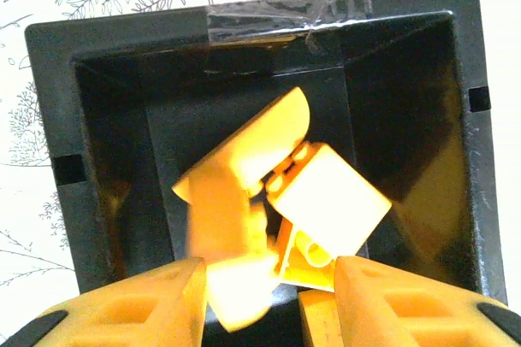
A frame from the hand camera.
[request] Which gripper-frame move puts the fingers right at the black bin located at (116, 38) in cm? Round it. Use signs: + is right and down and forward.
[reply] [-4, -6, 2]
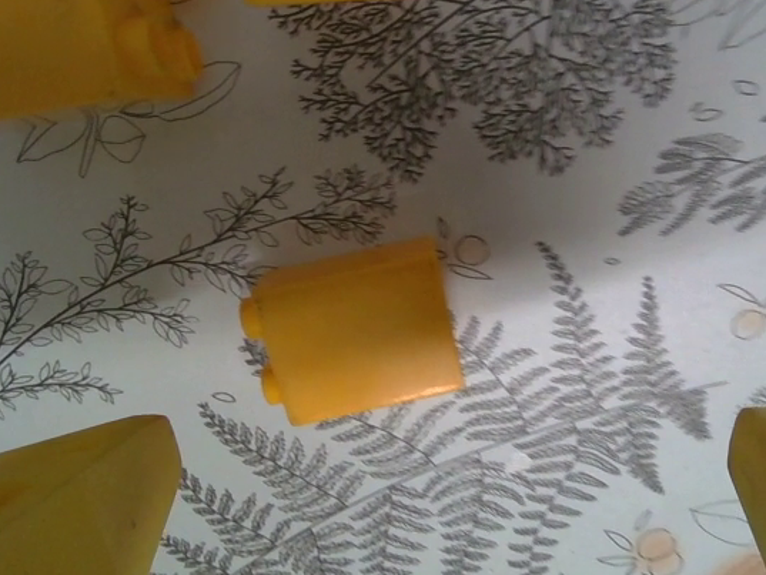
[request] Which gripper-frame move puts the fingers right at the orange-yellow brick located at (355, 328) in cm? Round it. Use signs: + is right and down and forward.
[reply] [-2, -1, 2]
